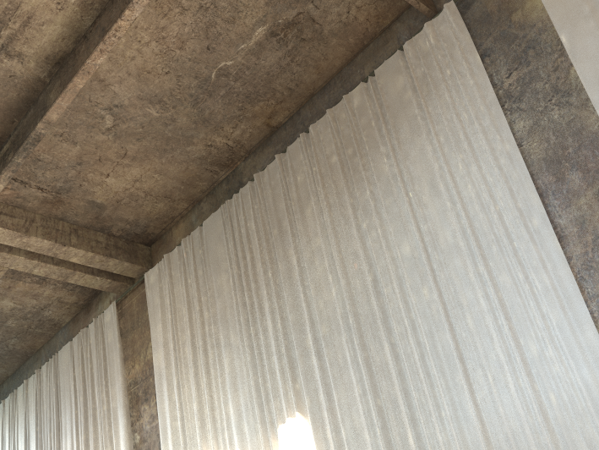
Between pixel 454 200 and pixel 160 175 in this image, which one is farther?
pixel 160 175

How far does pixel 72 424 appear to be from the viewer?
15.0m

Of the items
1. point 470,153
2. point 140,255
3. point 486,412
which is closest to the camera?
point 486,412

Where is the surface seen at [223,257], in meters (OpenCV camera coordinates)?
(-1.30, 0.56, 12.64)

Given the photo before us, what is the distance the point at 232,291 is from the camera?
1218 cm

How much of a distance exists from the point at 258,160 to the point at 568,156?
582 cm

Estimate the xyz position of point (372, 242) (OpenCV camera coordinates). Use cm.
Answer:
(99, 24, 1011)

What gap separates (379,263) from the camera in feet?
32.5

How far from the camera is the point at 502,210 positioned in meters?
8.79

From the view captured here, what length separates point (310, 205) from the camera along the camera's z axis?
446 inches

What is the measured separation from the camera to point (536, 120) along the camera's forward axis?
8.96 metres

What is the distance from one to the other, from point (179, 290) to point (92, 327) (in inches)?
124

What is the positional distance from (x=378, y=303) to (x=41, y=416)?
985cm

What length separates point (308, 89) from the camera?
39.9 ft

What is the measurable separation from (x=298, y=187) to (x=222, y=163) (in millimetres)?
2117

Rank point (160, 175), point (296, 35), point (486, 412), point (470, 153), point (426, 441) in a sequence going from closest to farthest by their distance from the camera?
point (486, 412) < point (426, 441) < point (470, 153) < point (296, 35) < point (160, 175)

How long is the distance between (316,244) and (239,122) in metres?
2.76

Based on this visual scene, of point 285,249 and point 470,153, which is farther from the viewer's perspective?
point 285,249

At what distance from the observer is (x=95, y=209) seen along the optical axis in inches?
536

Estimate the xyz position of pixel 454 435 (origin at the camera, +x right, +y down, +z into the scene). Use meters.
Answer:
(1.76, 2.39, 8.31)

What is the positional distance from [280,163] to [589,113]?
16.7 ft

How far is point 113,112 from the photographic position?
463 inches

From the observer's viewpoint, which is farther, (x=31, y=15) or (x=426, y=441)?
(x=31, y=15)
